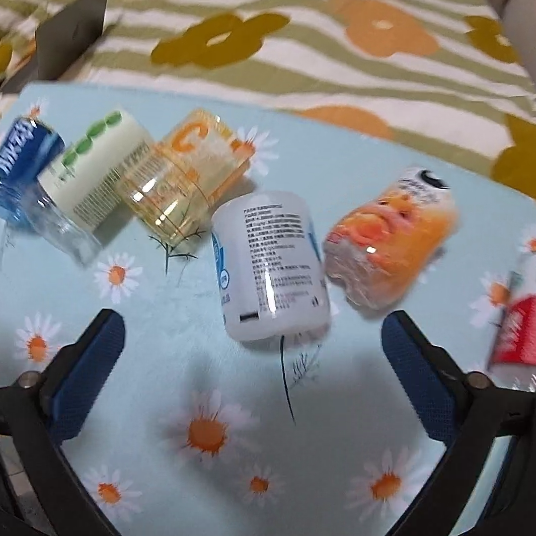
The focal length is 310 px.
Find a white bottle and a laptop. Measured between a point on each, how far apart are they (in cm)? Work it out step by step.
White bottle: pixel (271, 279), depth ≈ 15.3 cm
Laptop: pixel (67, 33), depth ≈ 55.4 cm
Offset in the image plane ≈ 68.5 cm
Depth offset = 55.4 − 15.3 = 40.1 cm
Total distance = √(offset in the image plane² + depth offset²) = √(68.5² + 40.1²) = 79.4 cm
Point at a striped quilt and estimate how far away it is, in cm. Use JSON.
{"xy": [377, 49], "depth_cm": 56.7}
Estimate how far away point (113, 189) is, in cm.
20.7
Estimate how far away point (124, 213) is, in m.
0.239
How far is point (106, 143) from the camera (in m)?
0.195
